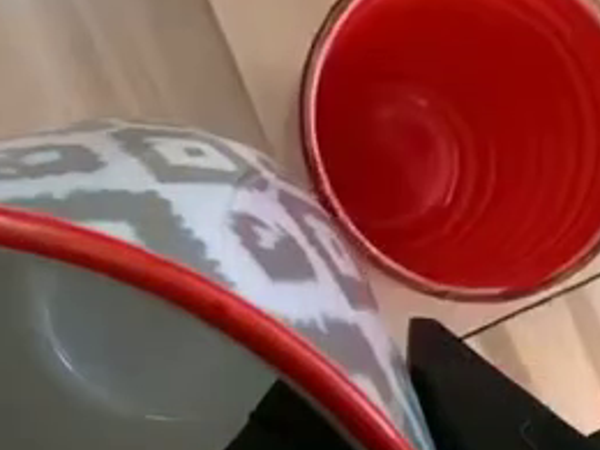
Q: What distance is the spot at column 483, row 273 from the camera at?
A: ~7.6 inches
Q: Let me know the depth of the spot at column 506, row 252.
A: ~8.0 inches
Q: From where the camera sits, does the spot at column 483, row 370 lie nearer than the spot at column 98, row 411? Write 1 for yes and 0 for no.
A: 1
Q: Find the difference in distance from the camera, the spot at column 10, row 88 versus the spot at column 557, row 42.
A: ~4.6 inches
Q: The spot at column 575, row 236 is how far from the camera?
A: ~7.4 inches
